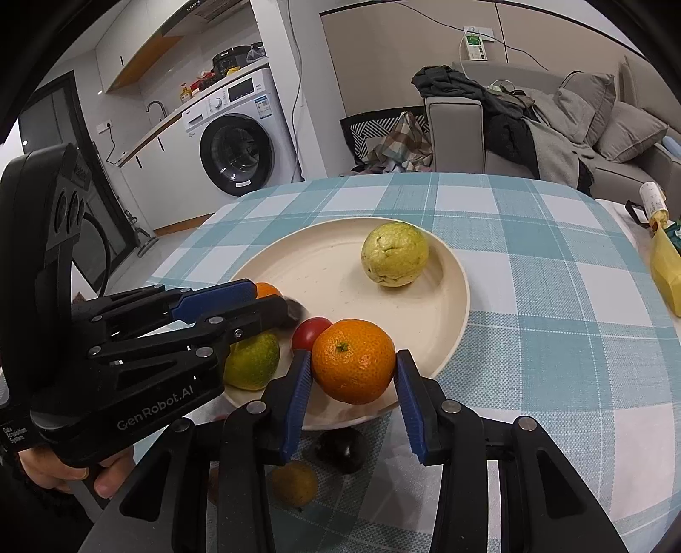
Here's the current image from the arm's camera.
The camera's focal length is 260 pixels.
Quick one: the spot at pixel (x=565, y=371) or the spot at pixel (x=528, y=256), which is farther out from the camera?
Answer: The spot at pixel (x=528, y=256)
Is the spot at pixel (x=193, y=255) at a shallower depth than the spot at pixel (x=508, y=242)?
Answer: No
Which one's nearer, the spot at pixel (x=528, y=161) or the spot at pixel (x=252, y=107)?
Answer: The spot at pixel (x=528, y=161)
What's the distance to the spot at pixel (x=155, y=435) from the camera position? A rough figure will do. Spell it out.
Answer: Fourteen centimetres
